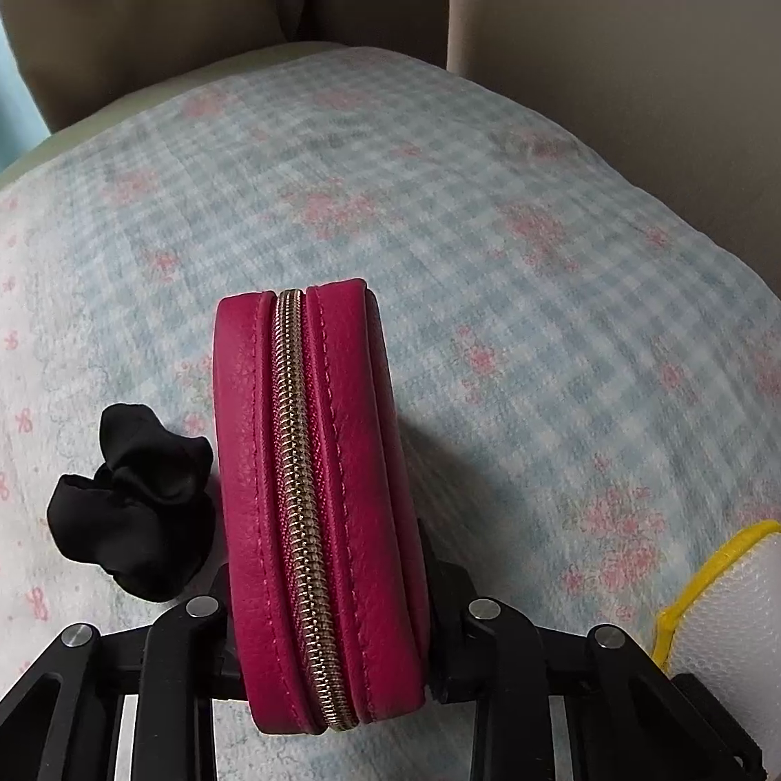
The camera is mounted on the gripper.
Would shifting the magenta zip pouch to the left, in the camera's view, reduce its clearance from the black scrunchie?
Yes.
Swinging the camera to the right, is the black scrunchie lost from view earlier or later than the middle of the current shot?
Earlier.
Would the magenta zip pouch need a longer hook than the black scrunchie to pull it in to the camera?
No.
